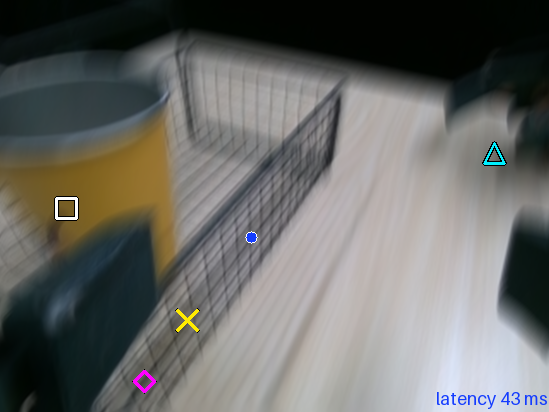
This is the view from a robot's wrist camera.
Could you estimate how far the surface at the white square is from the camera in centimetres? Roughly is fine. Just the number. 16
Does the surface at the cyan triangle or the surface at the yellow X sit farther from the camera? surface at the cyan triangle
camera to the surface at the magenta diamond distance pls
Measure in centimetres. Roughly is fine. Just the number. 19
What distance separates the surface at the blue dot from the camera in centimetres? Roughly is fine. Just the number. 27
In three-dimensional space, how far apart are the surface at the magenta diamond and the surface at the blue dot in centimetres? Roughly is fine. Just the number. 11
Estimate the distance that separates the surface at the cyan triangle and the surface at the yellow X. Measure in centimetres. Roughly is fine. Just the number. 32
